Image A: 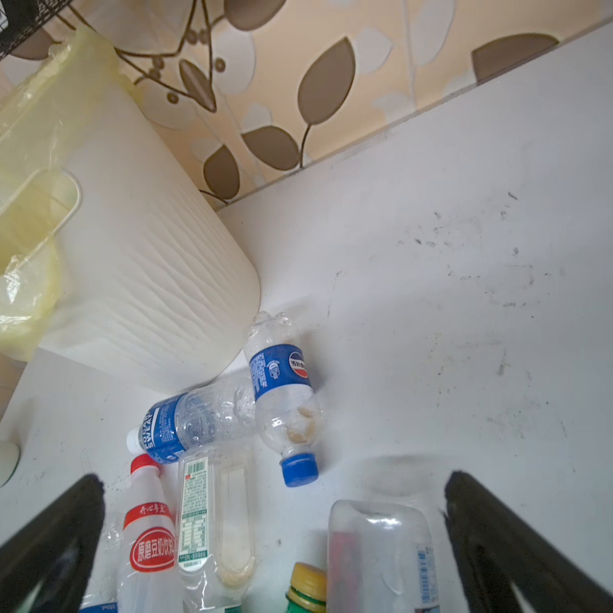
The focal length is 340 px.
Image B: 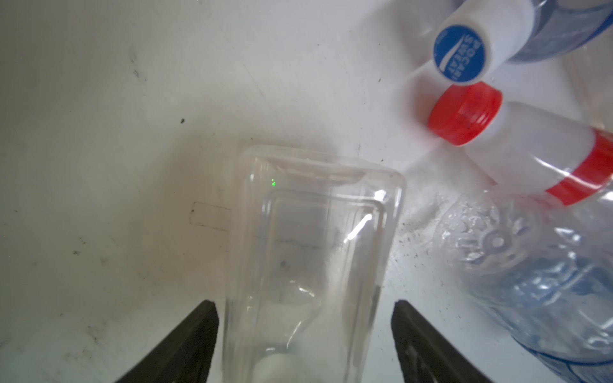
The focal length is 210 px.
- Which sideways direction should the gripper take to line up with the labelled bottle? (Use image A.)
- left
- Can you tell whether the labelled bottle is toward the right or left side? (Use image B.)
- right
